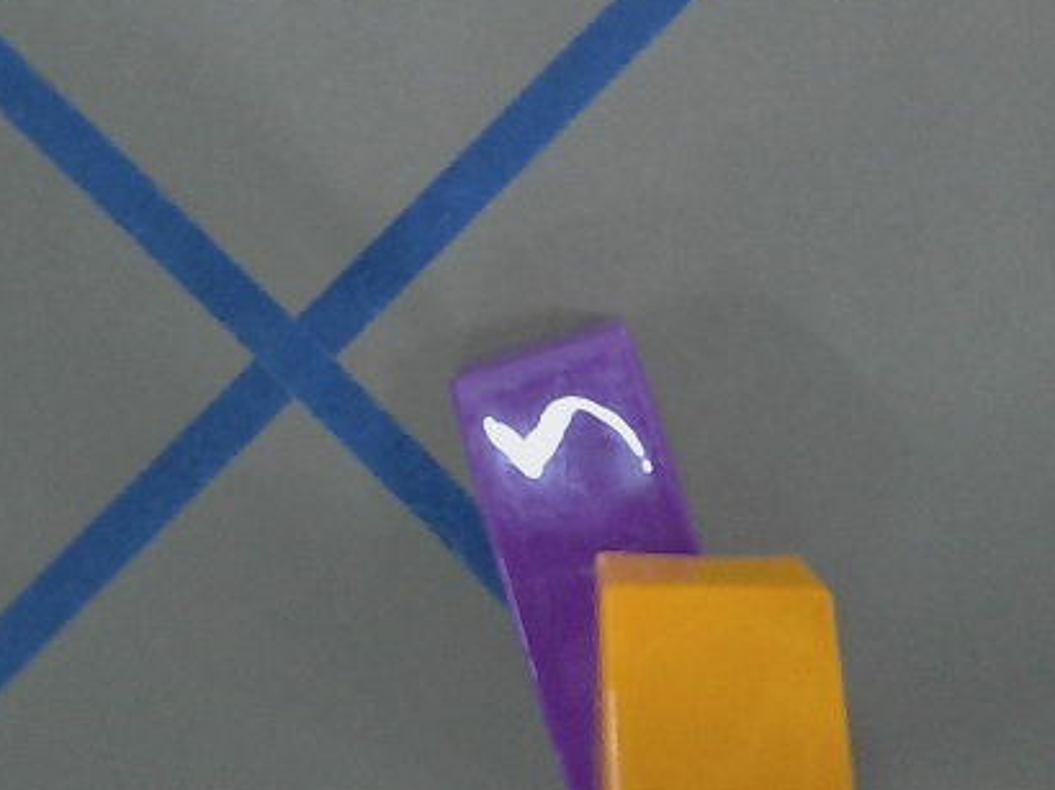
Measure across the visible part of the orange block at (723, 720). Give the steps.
True size ≈ 2.9 cm
Endpoints: (604, 723), (846, 717)
Size in the image = √((846 - 604)² + (723 - 717)²) = 242 px
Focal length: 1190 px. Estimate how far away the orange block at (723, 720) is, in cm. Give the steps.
Depth = focal length × true size / size in the image = 1190 × 2.9 / 242 = 14.3 cm
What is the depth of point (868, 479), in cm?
21.2
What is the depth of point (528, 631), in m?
0.19
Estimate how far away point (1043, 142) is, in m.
0.21
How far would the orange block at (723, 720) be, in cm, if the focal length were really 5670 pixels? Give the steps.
Depth = focal length × true size / size in the image = 5670 × 2.9 / 242 = 67.9 cm
